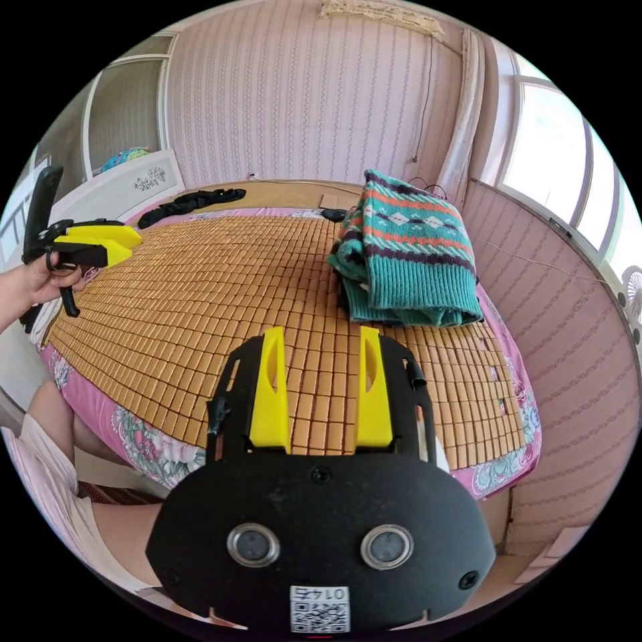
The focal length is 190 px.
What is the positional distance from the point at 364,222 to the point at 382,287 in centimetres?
12.3

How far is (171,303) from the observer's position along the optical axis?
0.372 meters

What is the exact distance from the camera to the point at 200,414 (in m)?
0.234

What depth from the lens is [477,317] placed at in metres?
0.288

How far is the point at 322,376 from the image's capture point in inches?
11.41

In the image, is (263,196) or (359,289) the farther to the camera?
(263,196)

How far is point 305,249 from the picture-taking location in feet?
1.734

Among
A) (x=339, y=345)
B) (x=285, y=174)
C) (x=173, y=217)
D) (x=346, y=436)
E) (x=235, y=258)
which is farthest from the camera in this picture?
(x=285, y=174)

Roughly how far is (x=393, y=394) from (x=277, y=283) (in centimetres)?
40.2

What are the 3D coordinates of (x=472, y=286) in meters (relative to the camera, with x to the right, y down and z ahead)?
(0.274, -0.074, 0.273)

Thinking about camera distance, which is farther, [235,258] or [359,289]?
[235,258]

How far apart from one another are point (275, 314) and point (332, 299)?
124mm

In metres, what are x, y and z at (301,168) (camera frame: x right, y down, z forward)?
(-0.183, -1.364, 1.272)

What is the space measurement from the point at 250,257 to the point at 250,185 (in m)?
1.191

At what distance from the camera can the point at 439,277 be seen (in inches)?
10.86

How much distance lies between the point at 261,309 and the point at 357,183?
1587 mm

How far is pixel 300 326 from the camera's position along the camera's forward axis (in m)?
0.349

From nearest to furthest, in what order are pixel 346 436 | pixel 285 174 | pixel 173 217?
1. pixel 346 436
2. pixel 173 217
3. pixel 285 174

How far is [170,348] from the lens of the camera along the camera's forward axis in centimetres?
29.5

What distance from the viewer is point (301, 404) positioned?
10.30 inches

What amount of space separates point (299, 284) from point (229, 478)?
1.353 feet

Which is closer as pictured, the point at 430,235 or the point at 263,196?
the point at 430,235

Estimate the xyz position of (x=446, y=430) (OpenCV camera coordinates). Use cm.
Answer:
(20.2, 16.8, 23.9)
